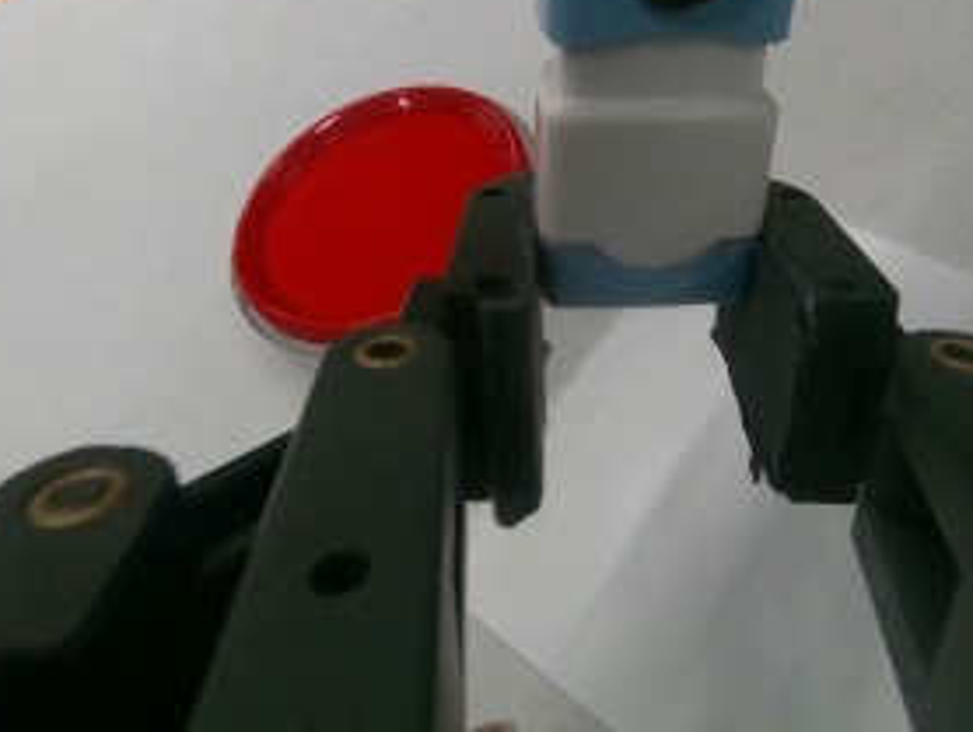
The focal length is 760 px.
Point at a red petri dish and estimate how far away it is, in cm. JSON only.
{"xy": [351, 215], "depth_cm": 18.3}
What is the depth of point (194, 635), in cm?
6.2
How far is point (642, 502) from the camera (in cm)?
14.1
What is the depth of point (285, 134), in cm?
22.6
